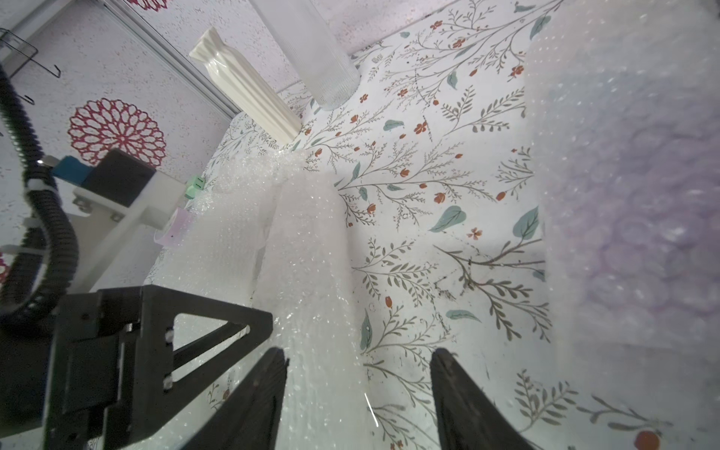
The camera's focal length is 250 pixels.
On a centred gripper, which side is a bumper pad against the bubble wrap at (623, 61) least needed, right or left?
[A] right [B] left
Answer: [B]
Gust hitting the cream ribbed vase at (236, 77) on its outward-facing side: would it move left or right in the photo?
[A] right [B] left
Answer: [A]
